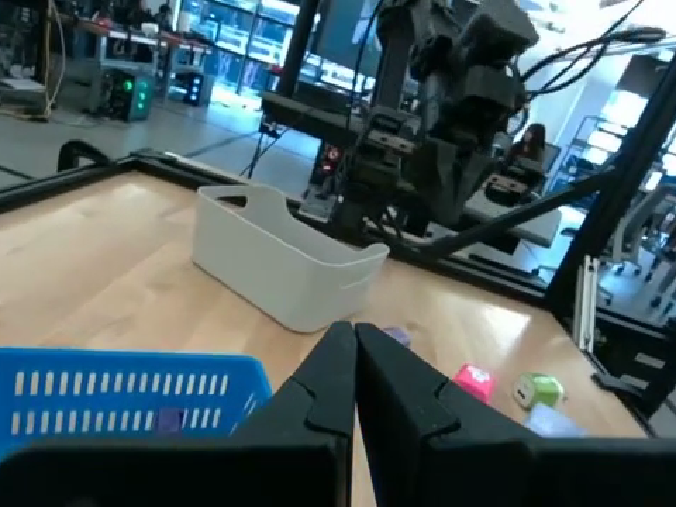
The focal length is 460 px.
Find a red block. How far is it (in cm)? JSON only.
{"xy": [472, 378], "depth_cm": 40.3}
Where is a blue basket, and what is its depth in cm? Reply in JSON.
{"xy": [38, 395], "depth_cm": 24.9}
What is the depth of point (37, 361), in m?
0.243
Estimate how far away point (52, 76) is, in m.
3.933
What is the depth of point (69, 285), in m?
0.411
